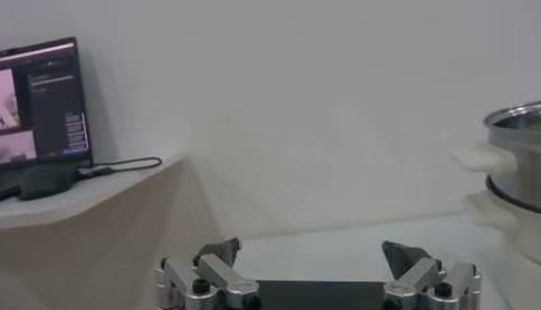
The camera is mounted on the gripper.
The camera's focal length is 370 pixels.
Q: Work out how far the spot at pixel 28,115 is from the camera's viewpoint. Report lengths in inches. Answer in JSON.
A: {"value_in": 31.0}
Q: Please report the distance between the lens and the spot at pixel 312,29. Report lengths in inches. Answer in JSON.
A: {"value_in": 26.7}
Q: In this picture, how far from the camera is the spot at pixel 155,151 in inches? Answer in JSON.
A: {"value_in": 30.9}
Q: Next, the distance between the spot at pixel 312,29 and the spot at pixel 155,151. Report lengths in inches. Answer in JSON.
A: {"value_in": 15.8}
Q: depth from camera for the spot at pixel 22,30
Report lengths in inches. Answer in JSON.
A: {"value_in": 31.5}
